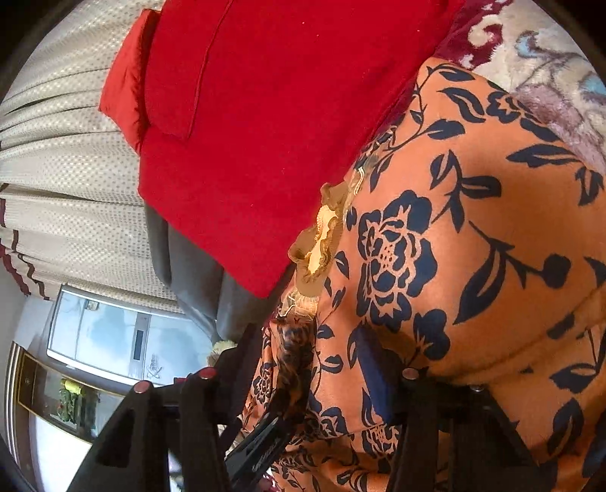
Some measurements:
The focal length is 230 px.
Please tell me the depth of the spot at pixel (130, 335) as seen from the camera. Use a full sentence.
Answer: Seen from the camera, the spot at pixel (130, 335) lies at a depth of 1094 mm.
Along the viewing direction, how far away is the spot at pixel (327, 140)? Use a full sentence.
Answer: By my estimate, the spot at pixel (327, 140) is 248 mm from the camera.
closer to camera: the spot at pixel (466, 279) or the spot at pixel (193, 352)? Use a full sentence.
Answer: The nearer to the camera, of the spot at pixel (466, 279) and the spot at pixel (193, 352), is the spot at pixel (466, 279).
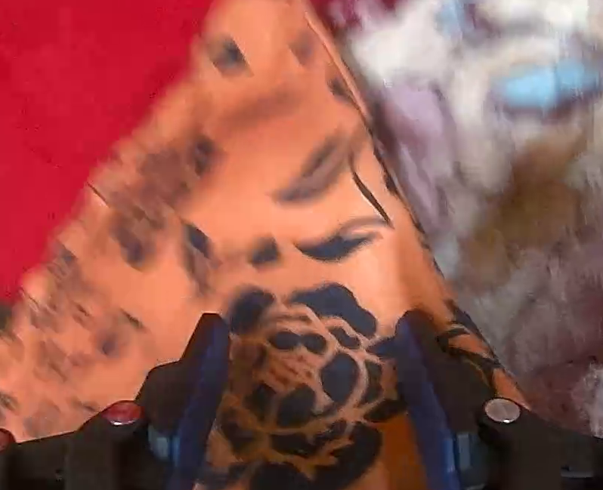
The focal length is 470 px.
Please tell me the depth of the spot at pixel (80, 154) as seen from the camera. Use a full sentence.
Answer: Seen from the camera, the spot at pixel (80, 154) lies at a depth of 402 mm.
Along the viewing direction, how far away is the spot at pixel (141, 449)? Use a full sentence.
Answer: By my estimate, the spot at pixel (141, 449) is 77 mm from the camera.
closer to camera: the spot at pixel (313, 482) or the spot at pixel (301, 85)? Use a full sentence.
Answer: The nearer to the camera, of the spot at pixel (313, 482) and the spot at pixel (301, 85), is the spot at pixel (313, 482).
